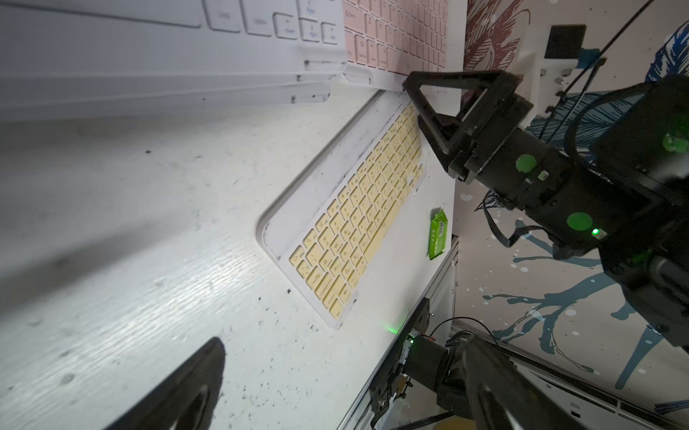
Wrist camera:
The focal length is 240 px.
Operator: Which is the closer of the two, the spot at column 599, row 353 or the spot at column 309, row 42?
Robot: The spot at column 309, row 42
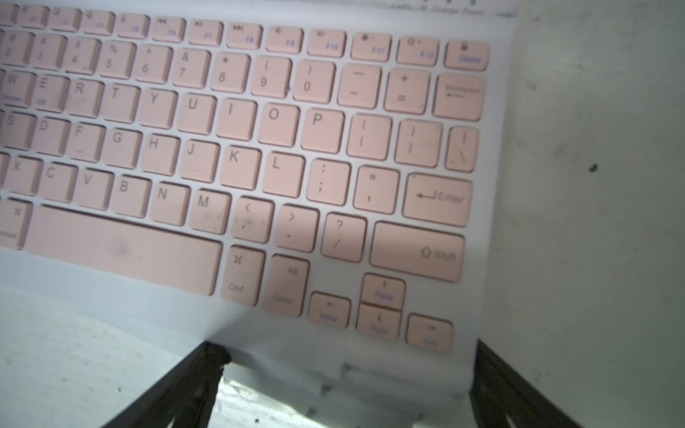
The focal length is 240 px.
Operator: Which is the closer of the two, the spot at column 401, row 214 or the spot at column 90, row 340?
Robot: The spot at column 401, row 214
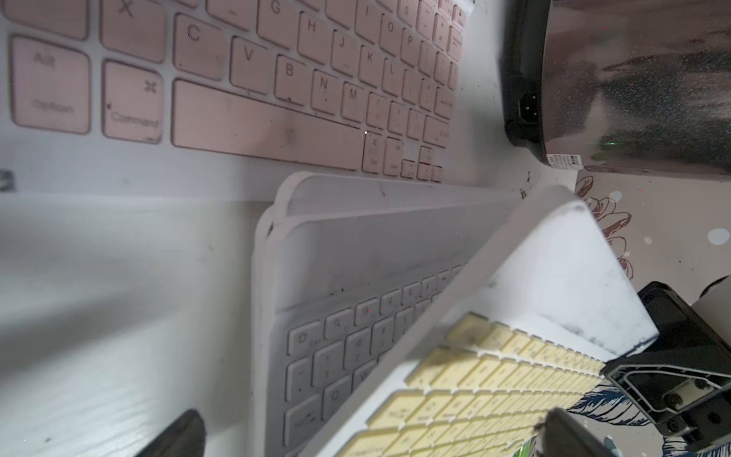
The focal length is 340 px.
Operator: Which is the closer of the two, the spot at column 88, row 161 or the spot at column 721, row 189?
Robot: The spot at column 88, row 161
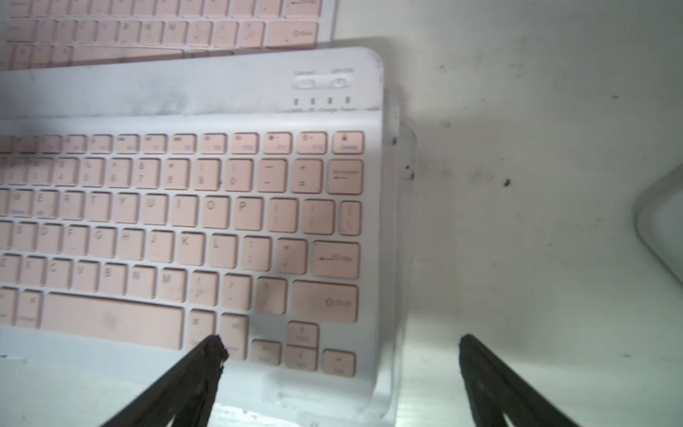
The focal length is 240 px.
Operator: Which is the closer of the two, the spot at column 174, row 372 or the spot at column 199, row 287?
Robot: The spot at column 174, row 372
